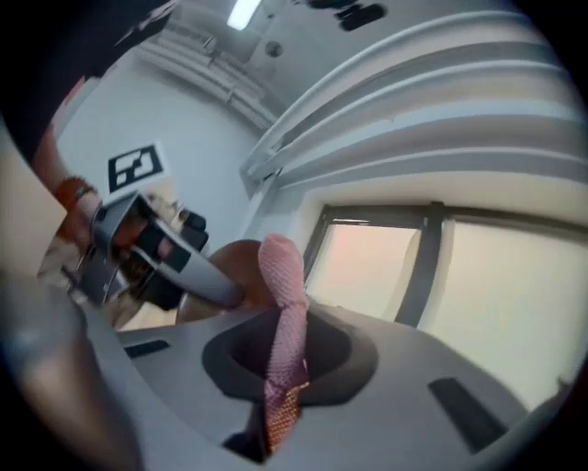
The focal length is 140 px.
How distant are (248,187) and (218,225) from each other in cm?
68.8

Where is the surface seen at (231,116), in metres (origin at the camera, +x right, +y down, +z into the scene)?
(-0.914, -1.698, 1.566)

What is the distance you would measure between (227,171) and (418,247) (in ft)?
6.98

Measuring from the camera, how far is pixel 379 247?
83.8cm

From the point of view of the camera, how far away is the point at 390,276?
2.355 ft

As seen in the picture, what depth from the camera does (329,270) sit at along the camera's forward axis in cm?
108.0

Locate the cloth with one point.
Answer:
(283, 304)

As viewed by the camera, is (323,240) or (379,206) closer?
(379,206)

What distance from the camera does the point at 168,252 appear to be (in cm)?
8.6

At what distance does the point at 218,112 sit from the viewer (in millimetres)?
1458

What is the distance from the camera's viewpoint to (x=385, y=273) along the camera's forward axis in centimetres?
75.0

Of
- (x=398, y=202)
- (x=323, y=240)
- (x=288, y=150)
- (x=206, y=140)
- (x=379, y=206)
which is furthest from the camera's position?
(x=206, y=140)

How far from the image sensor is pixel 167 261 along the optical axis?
0.08 meters

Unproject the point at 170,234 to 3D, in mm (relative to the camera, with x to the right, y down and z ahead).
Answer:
(-96, 1, 87)

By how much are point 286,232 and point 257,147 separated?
2.755 feet

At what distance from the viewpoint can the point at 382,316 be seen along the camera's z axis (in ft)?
2.15

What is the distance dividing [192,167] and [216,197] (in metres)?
0.50

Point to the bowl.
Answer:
(234, 268)

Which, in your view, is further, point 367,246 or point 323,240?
point 323,240
